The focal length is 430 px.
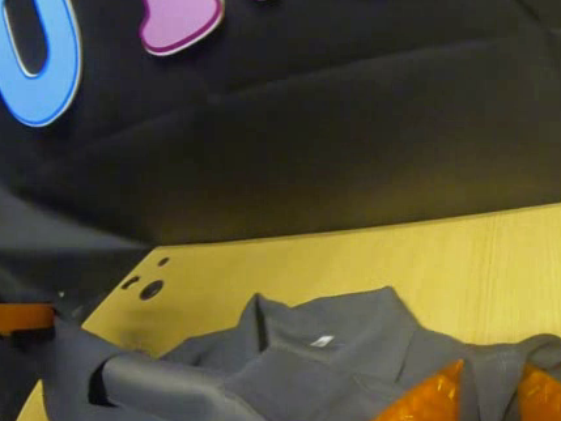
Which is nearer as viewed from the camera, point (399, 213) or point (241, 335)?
point (241, 335)

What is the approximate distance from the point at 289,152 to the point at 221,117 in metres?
0.089

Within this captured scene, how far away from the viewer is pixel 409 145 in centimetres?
39.4

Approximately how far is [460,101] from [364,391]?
0.290 metres

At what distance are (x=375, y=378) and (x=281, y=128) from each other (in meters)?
0.286

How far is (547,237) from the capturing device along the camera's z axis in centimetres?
35.5

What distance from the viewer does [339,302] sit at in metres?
0.413

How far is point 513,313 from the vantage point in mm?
305

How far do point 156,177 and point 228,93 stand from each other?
0.756ft

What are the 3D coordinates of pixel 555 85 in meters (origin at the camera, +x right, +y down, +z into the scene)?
(0.220, -0.121, 0.279)

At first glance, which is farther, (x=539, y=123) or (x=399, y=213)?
(x=399, y=213)

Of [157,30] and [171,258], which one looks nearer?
[157,30]

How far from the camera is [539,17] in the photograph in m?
0.242

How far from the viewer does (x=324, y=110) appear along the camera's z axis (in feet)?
1.305

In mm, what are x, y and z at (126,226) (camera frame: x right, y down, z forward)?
(-303, 37, 765)

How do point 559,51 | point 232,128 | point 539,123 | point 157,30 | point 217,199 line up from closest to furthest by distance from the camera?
point 559,51 → point 539,123 → point 157,30 → point 232,128 → point 217,199

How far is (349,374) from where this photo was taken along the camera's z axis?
0.321 m

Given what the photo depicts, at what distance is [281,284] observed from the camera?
1.729ft

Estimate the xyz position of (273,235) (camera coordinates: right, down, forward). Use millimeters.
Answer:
(-11, 41, 616)

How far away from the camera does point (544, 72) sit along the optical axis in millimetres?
275

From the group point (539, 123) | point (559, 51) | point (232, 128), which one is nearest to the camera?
point (559, 51)

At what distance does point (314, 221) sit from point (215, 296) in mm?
187

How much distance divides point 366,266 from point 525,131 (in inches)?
9.62
